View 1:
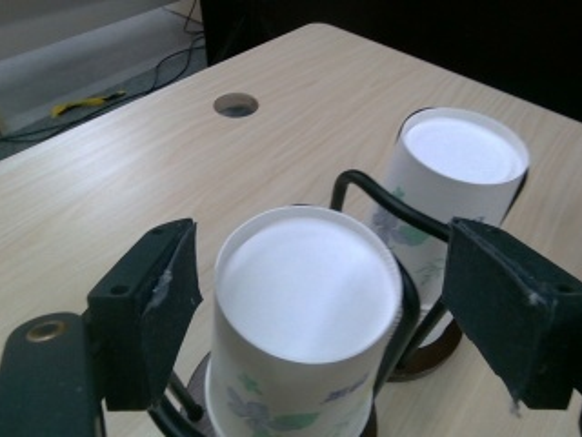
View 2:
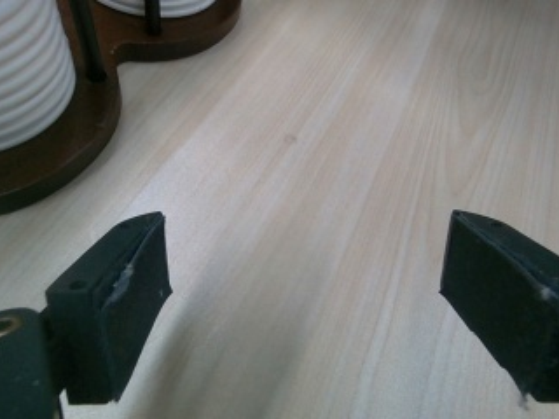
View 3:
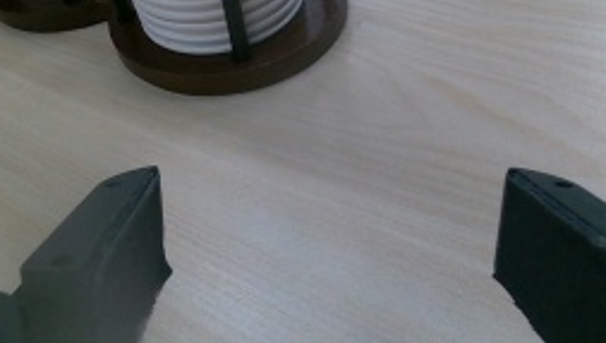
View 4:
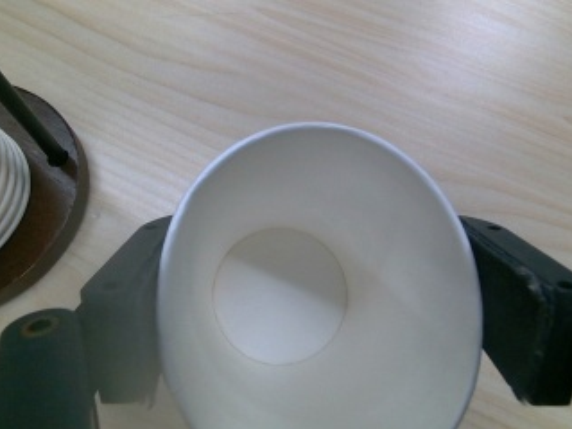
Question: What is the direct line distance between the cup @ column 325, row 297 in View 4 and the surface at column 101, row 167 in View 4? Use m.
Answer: ~0.115 m

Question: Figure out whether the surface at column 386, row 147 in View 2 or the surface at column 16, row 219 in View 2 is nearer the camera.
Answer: The surface at column 16, row 219 in View 2

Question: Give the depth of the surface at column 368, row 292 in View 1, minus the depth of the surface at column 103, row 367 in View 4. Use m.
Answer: 0.049 m

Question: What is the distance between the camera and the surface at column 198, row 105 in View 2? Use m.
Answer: ~0.171 m

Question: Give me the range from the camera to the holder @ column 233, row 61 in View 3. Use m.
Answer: ~0.200 m

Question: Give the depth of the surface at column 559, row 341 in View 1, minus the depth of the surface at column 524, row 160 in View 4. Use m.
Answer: -0.126 m

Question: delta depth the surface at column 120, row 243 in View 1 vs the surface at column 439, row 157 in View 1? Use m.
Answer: ~0.132 m

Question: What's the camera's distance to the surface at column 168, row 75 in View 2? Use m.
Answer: ~0.175 m

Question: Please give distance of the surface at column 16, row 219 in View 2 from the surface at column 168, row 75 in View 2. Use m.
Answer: ~0.090 m

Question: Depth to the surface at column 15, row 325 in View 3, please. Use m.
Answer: ~0.060 m

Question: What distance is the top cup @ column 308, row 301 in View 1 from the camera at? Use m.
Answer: ~0.111 m

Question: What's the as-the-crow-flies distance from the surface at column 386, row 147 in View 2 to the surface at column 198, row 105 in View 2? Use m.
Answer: ~0.092 m

